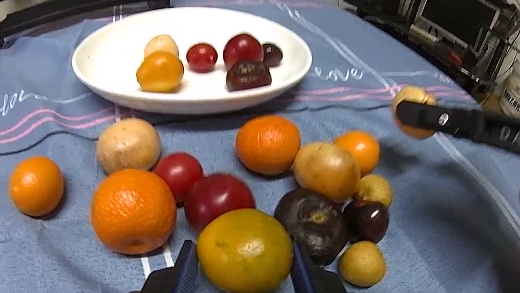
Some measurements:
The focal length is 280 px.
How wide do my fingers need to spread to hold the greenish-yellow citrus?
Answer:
roughly 4.1 centimetres
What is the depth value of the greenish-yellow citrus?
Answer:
Its depth is about 11.1 centimetres.
